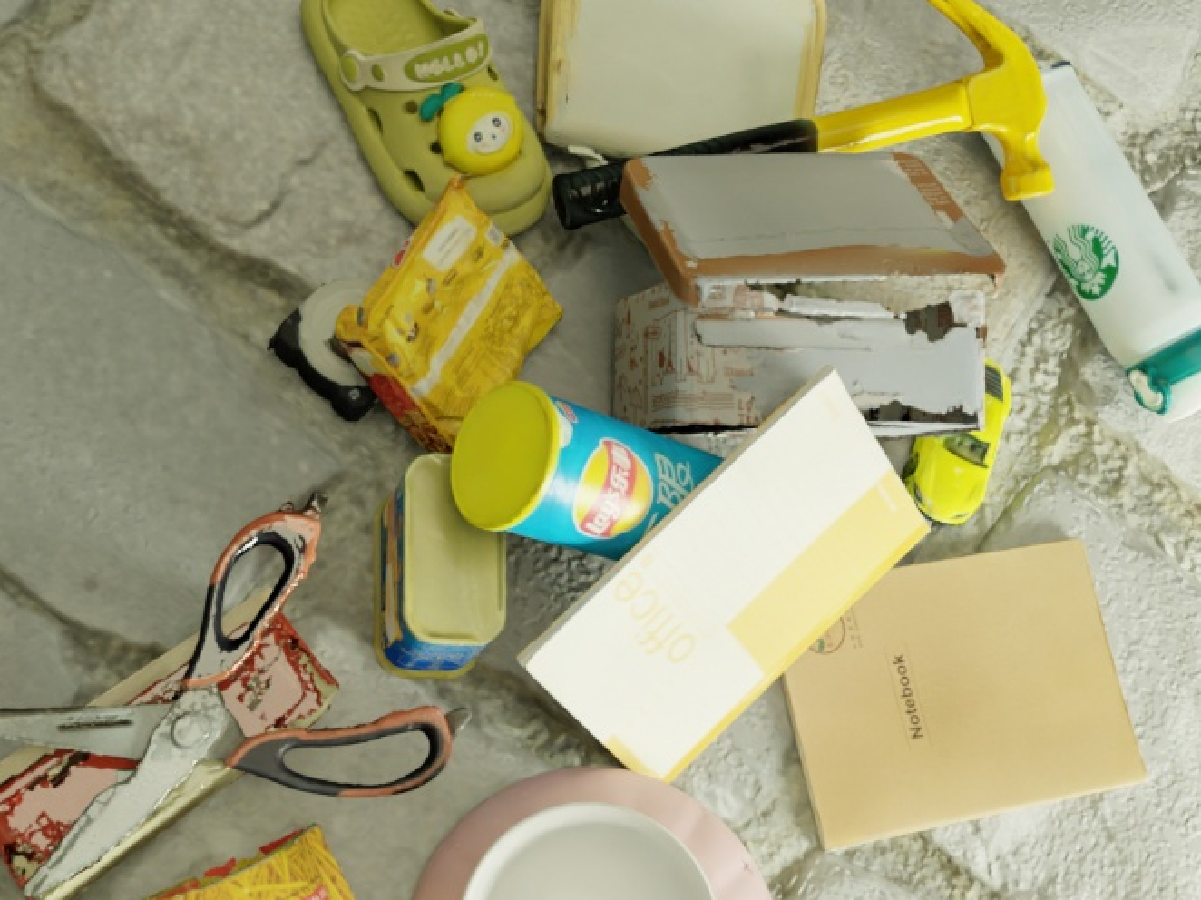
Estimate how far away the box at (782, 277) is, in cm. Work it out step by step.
Opposite edges: (618, 307), (986, 307)
Physical size ≈ 19.6 cm
Size in the image = 986 − 618 = 368 px
Focal length ≈ 1660 px
Depth = focal length × physical size ÷ size in the image = 1660 × 19.6 ÷ 368 = 88.4 cm
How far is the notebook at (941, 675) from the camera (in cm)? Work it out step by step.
Opposite edges: (791, 723), (1111, 652)
Physical size ≈ 18.6 cm
Size in the image = √((1111 − 791)² + (723 − 652)²) = 328 px
Depth = focal length × physical size ÷ size in the image = 1660 × 18.6 ÷ 328 = 94.1 cm
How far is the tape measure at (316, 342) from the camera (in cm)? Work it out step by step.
Opposite edges: (345, 280), (345, 420)
Physical size ≈ 7.5 cm
Size in the image = 420 − 280 = 140 px
Depth = focal length × physical size ÷ size in the image = 1660 × 7.5 ÷ 140 = 88.9 cm
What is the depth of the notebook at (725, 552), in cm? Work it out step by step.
Opposite edges: (583, 726), (878, 441)
Physical size ≈ 20.7 cm
Size in the image = √((878 − 583)² + (726 − 441)²) = 410 px
Depth = focal length × physical size ÷ size in the image = 1660 × 20.7 ÷ 410 = 83.8 cm
